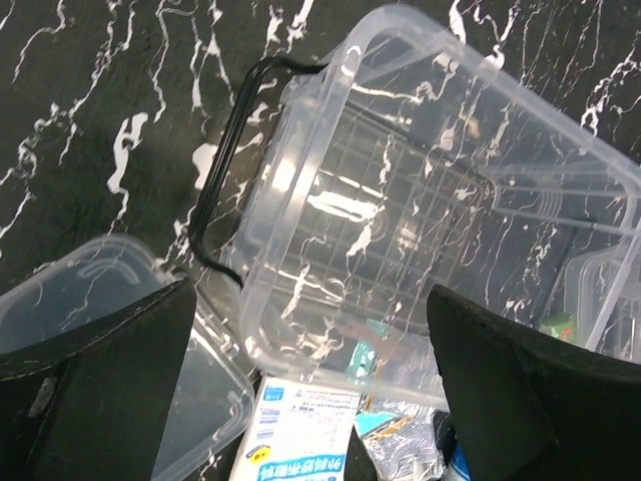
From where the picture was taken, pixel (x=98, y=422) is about 8.5 centimeters away.
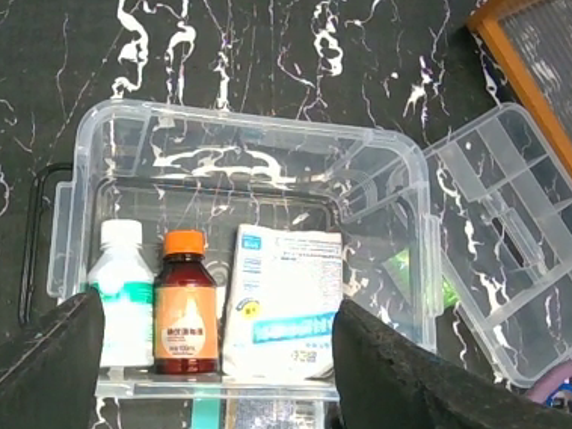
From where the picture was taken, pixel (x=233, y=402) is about 42.3 centimeters away.
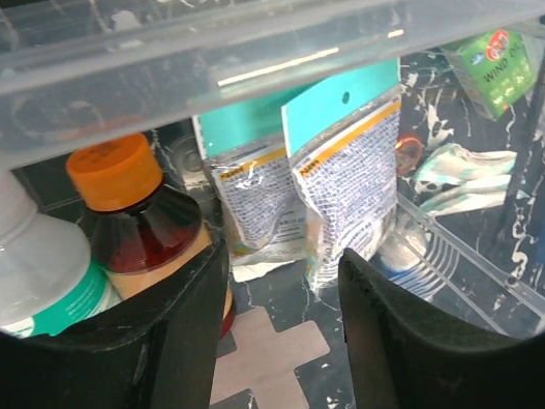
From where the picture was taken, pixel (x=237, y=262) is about 19.2 centimeters away.
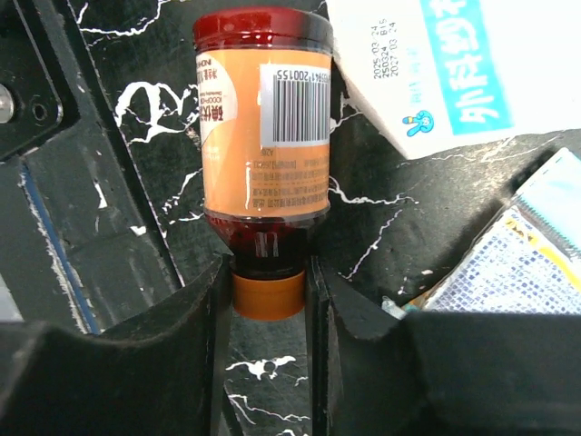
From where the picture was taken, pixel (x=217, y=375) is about 10.7 centimeters away.
